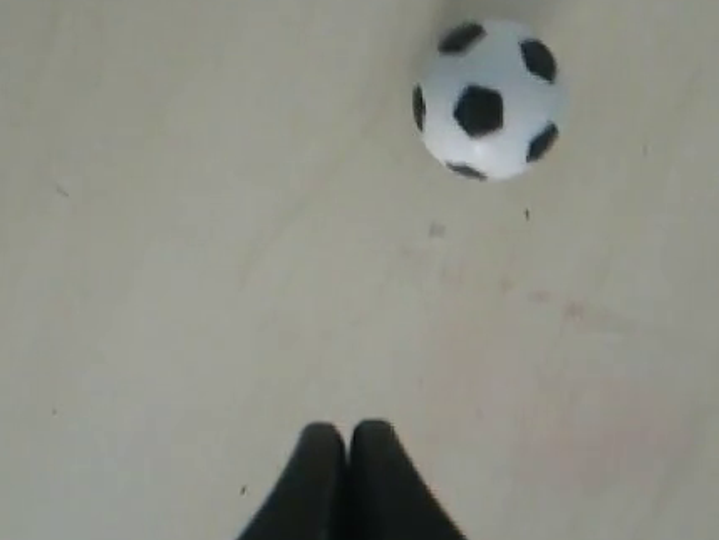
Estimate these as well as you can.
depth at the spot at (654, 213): 24.4 cm
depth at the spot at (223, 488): 23.0 cm
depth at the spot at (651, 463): 27.2 cm
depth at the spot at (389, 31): 20.5 cm
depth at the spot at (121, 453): 21.8 cm
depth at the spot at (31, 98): 18.7 cm
